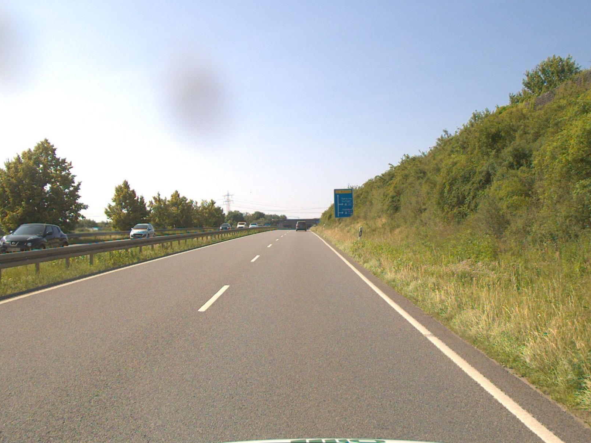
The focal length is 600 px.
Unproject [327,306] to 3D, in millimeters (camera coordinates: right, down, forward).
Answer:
(563, 1449, 10582)

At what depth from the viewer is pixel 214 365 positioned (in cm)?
639

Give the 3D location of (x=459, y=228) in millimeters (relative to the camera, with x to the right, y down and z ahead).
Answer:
(6896, 283, 24993)

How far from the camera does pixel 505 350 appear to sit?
6.94 metres

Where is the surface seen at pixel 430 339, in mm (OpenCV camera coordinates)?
(1762, 1469, 7750)

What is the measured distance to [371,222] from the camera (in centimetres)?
5348

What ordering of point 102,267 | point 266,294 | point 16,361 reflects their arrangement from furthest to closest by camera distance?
point 102,267, point 266,294, point 16,361

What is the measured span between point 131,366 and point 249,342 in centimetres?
170

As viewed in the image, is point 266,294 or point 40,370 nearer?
point 40,370

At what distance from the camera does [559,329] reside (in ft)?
22.1

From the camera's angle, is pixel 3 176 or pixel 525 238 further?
pixel 3 176

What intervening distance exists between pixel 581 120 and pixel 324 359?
1076 centimetres

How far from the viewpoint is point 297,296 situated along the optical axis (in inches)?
475

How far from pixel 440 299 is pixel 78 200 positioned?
4362cm

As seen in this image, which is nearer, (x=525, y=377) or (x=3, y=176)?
(x=525, y=377)

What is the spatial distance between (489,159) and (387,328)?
1580 cm

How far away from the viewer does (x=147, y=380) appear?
5770mm

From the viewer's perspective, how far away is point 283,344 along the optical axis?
24.2 ft

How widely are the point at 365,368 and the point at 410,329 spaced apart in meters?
2.43

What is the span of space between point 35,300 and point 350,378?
781 cm

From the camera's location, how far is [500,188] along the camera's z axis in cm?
2149

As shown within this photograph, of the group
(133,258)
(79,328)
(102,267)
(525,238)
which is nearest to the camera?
(79,328)

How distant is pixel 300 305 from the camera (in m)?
10.7
